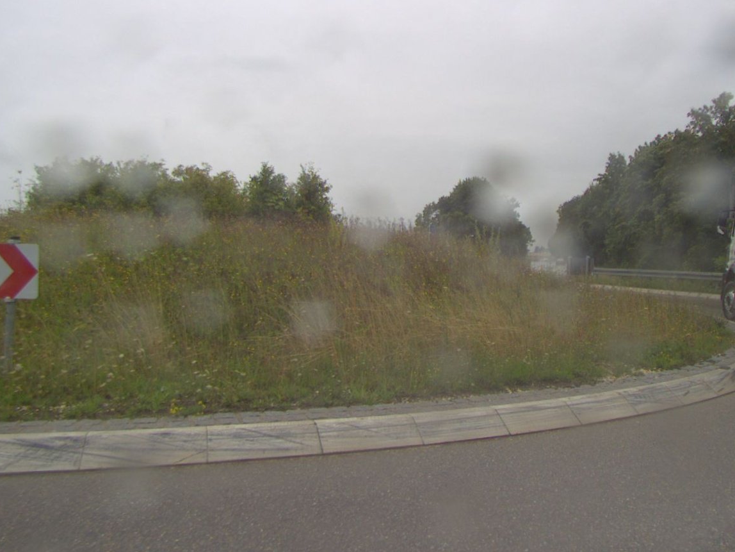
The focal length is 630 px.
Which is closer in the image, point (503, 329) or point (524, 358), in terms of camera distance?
point (524, 358)

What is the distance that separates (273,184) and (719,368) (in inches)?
399

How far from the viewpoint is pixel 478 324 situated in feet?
26.1

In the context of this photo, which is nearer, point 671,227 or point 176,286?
point 176,286

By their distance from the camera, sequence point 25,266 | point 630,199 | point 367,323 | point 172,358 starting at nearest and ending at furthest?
1. point 25,266
2. point 172,358
3. point 367,323
4. point 630,199

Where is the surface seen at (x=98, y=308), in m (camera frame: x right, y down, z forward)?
(-2.69, 0.31, 6.34)

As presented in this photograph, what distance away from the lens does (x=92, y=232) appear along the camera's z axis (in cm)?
627

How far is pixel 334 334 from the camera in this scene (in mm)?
7010

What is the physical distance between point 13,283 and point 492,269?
8.45m

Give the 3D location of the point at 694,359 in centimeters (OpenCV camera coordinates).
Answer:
(401, 98, 777)

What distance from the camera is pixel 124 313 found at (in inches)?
263

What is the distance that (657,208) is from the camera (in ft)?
147

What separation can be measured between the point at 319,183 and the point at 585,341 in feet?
31.2

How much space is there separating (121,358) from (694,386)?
232 inches

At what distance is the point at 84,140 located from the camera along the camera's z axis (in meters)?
6.12

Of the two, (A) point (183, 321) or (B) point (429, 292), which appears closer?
(A) point (183, 321)

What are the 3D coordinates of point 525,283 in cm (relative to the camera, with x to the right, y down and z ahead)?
(302, 14, 1207)

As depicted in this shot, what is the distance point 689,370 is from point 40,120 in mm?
7124

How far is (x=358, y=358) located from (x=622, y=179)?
53.3 metres

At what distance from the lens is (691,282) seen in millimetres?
26914

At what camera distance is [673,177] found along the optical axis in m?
51.8

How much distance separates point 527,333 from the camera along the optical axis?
8.30 metres

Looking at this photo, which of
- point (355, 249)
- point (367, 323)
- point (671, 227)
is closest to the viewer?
point (367, 323)
